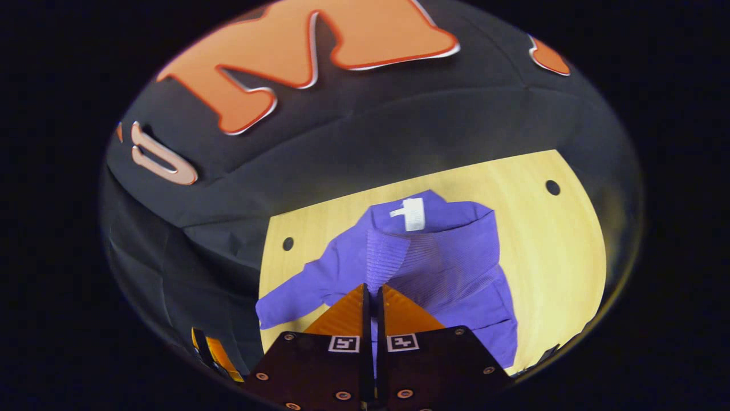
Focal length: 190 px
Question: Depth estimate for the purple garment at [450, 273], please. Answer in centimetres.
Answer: 30.3 cm

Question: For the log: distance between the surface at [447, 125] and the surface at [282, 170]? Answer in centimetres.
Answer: 35.1 cm

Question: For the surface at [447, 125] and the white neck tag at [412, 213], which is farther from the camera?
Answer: the white neck tag at [412, 213]

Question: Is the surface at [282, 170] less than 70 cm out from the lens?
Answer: yes

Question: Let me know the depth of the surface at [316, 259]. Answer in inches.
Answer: 19.6 in

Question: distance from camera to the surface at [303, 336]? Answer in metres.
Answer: 0.062 m

